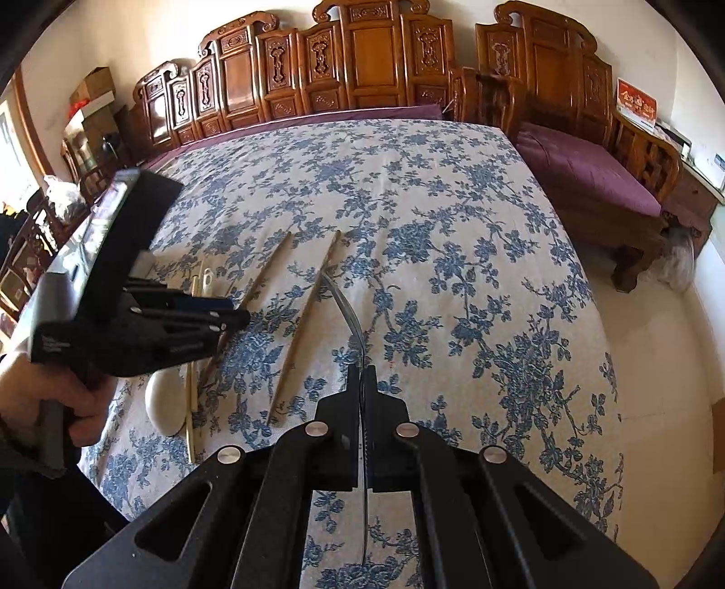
In this image, the depth of the surface at (382,309) is roughly 9.1 inches.
From where the picture was taken, the surface at (402,461) is about 2.7 inches away.
The depth of the surface at (157,219) is 4.1 inches.
The distance of the surface at (157,219) from the surface at (402,461) is about 5.7 inches.
The distance between the lens and the surface at (485,219) is 11.5 inches.
